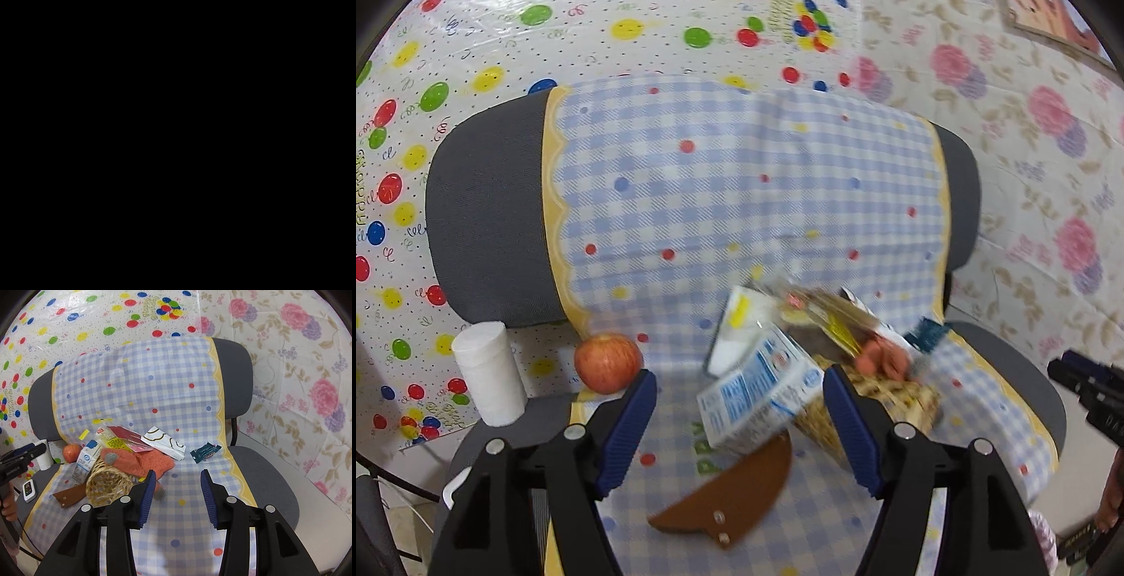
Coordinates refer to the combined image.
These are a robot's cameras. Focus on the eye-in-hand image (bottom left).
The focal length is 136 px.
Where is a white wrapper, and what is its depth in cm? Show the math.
Pixel: (164, 444)
Endpoints: (146, 432), (184, 454)
Size in the image = sqrt((184 - 146)^2 + (454 - 432)^2) = 44 px
True size: about 12.1 cm
Distance = focal length * true size / size in the image = 136 * 12.1 / 44 = 37.4 cm
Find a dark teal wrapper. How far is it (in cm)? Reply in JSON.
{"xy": [204, 452], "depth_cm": 36.9}
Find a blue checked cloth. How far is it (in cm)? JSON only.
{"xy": [176, 509], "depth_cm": 23.7}
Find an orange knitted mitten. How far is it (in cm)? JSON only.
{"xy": [143, 461], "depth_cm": 29.8}
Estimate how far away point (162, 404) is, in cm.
38.2
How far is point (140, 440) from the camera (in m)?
0.34
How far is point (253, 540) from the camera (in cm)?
15.8
